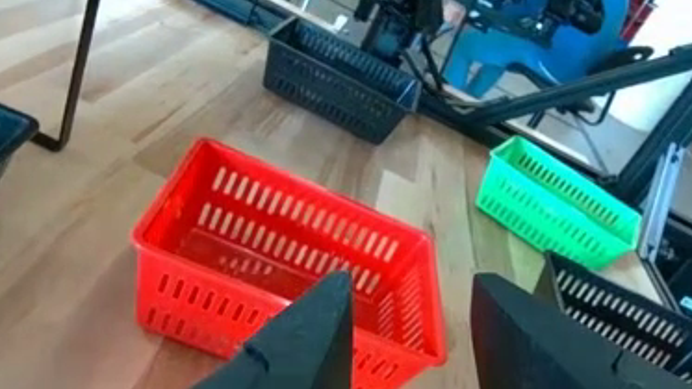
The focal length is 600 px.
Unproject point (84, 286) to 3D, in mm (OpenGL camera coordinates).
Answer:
(-130, -46, -303)

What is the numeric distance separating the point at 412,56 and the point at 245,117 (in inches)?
11.42

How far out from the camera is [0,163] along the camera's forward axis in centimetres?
28.6

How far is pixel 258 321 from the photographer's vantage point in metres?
0.278

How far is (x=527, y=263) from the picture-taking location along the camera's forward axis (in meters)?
0.544

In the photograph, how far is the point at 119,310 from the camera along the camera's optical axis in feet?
0.988

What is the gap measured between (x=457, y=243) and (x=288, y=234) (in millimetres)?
194

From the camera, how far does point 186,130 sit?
47.3 cm

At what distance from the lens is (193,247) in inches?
14.27

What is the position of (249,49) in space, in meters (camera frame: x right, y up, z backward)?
(-0.108, 0.165, -0.684)

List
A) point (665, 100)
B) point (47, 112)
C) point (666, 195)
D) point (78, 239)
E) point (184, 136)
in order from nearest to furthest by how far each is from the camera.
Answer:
point (78, 239), point (47, 112), point (184, 136), point (666, 195), point (665, 100)

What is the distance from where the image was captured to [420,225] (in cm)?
51.5

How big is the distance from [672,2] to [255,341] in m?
3.531

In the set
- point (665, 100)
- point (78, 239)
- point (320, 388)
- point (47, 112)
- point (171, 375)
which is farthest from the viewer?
point (665, 100)

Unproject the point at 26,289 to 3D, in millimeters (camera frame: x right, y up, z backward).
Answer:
(-151, -45, -288)

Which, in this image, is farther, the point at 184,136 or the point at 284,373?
the point at 184,136

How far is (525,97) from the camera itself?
0.771 meters

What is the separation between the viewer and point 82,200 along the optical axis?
355 millimetres

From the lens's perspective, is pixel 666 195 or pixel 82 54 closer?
pixel 82 54

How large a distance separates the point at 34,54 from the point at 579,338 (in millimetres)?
492

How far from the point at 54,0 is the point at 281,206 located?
0.355 m

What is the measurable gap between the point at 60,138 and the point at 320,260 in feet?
0.587
